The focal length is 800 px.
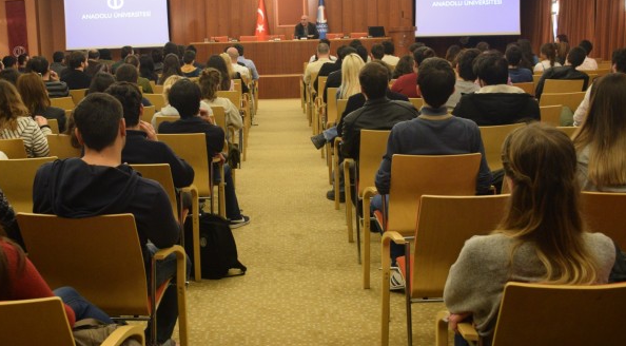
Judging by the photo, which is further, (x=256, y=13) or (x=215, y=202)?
(x=256, y=13)

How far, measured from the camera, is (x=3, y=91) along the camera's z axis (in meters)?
4.92

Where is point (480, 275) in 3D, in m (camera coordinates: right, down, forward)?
(0.46, 0.28, 2.24)

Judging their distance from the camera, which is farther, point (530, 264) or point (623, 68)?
point (623, 68)

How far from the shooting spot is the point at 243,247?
5.60 meters

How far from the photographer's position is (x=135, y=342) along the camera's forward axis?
2.27m

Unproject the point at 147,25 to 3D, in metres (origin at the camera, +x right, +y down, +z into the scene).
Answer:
(-3.75, -3.32, 18.06)

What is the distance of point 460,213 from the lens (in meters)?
3.05

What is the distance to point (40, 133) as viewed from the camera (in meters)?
5.03

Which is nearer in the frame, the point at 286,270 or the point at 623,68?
the point at 286,270

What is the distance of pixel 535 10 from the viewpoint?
18.7 metres

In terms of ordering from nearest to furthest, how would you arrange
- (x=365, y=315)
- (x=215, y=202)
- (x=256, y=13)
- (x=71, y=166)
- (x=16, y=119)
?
1. (x=71, y=166)
2. (x=365, y=315)
3. (x=16, y=119)
4. (x=215, y=202)
5. (x=256, y=13)

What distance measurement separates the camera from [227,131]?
6952 millimetres

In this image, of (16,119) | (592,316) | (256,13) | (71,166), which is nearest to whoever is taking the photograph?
(592,316)

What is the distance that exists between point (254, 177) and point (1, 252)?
5.97 metres

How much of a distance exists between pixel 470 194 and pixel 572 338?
1.89 meters

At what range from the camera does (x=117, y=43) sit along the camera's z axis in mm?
18101

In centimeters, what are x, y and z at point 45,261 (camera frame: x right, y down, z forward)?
(-98, 32, 291)

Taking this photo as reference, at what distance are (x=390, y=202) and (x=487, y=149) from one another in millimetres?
1160

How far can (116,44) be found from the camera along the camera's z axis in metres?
18.1

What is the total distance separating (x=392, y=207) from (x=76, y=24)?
15.4m

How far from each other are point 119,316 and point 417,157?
5.23 feet

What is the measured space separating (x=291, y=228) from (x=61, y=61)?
7634mm
